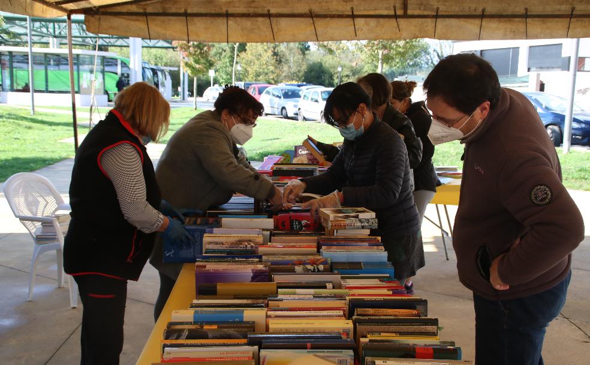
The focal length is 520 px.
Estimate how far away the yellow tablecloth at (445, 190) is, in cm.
456.2
